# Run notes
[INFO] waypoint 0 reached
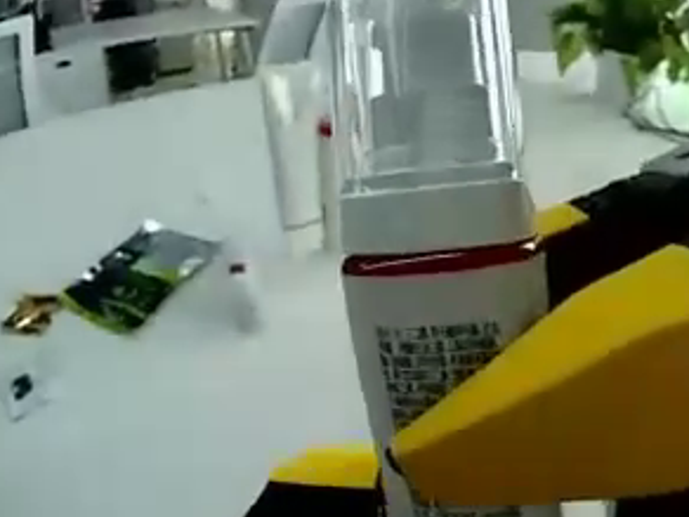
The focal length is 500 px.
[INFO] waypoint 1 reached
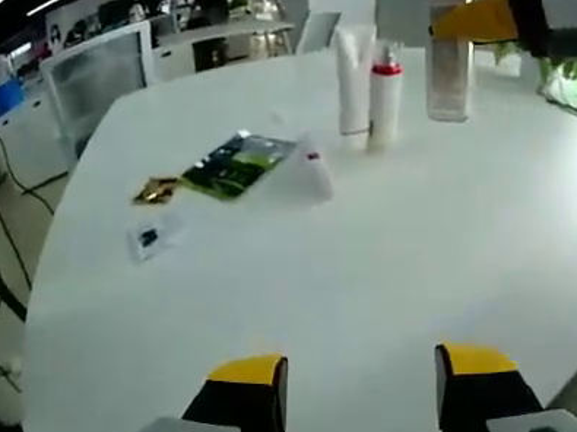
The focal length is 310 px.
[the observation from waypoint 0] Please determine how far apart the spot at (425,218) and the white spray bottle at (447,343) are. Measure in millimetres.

Somewhere around 16 mm.

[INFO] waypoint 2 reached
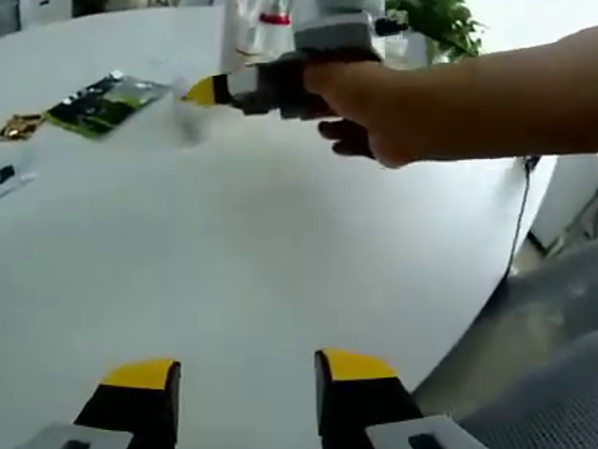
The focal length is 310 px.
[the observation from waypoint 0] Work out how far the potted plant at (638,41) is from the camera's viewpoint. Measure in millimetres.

The camera is 838 mm from the potted plant at (638,41).

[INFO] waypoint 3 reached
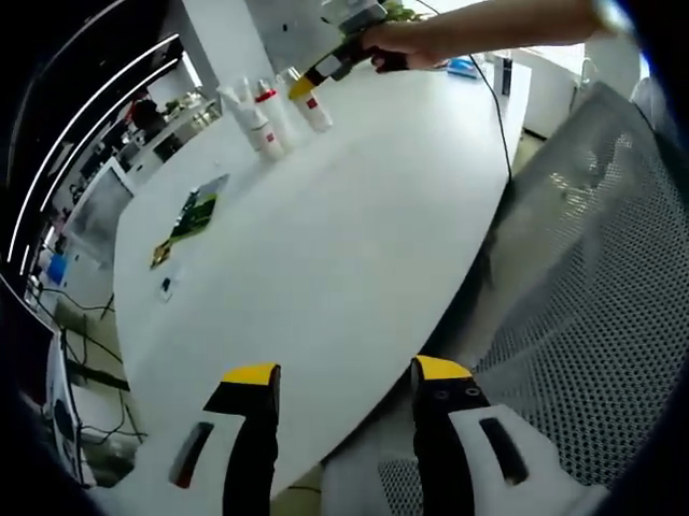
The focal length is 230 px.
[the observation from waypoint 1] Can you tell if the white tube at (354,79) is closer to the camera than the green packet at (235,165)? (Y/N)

Y

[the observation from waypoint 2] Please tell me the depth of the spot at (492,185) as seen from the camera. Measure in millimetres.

Approximately 467 mm.

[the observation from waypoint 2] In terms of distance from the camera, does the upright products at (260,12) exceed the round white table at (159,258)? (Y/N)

Y

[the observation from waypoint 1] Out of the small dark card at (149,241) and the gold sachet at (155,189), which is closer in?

The small dark card, by the look of it.

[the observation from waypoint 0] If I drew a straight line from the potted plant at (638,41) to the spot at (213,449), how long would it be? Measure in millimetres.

~1041 mm

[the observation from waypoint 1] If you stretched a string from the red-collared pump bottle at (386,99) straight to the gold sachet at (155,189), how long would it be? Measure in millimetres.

Straight line: 354 mm.

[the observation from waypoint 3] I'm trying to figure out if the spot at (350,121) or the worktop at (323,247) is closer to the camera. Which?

That would be the worktop at (323,247).

